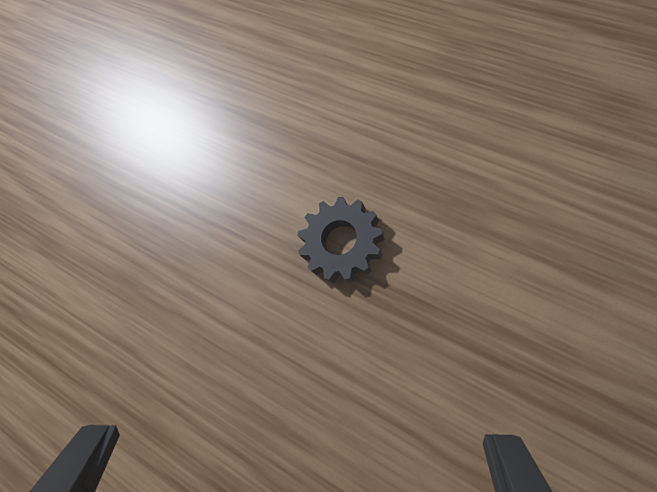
[INFO] the spot at pixel (0, 364) distance to camera: 23.8 cm
[INFO] real distance the spot at pixel (85, 20) to the gear at (350, 258): 22.4 cm
[INFO] the gear at (350, 258) distance from viewpoint: 20.1 cm
[INFO] farther target (the spot at pixel (481, 340), the spot at pixel (85, 20)): the spot at pixel (85, 20)
[INFO] measured depth of the spot at pixel (418, 454): 18.3 cm
[INFO] straight-line distance the spot at pixel (307, 486) to the spot at pixel (0, 364): 16.3 cm
